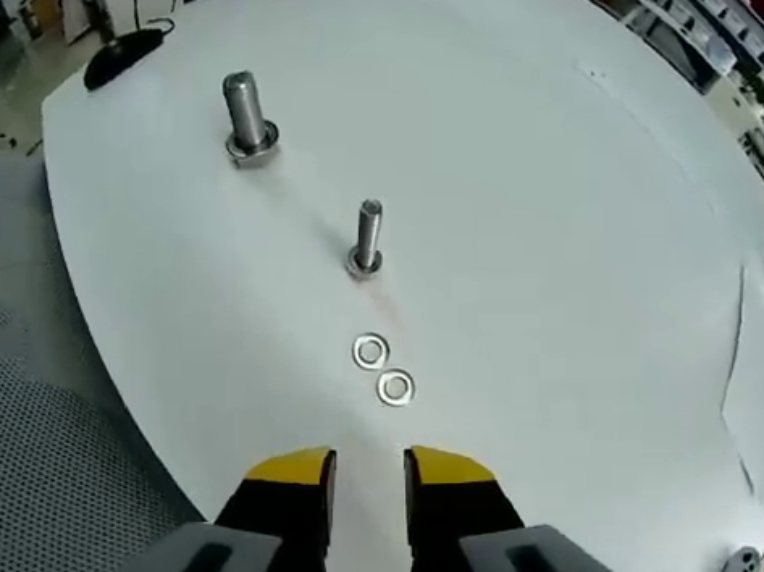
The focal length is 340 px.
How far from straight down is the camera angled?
Approximately 21 deg
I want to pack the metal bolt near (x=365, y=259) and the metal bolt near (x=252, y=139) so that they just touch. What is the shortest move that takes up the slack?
Approximately 8.4cm
